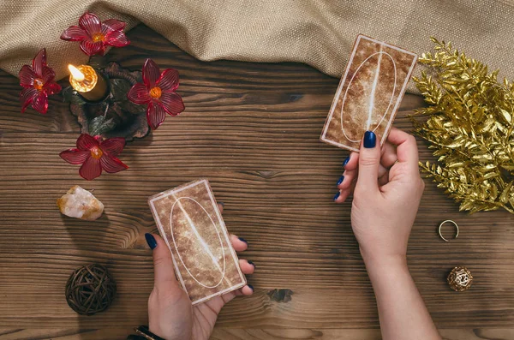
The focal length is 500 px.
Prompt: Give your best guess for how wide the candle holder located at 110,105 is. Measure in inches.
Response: 3.8in

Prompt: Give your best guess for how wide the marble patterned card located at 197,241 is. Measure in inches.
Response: 2.6in

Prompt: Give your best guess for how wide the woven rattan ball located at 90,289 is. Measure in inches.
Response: 2.3in

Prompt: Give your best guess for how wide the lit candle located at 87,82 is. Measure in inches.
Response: 1.0in

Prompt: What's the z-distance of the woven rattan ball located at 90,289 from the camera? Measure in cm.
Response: 54.8cm

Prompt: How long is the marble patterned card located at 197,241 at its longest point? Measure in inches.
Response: 5.1in

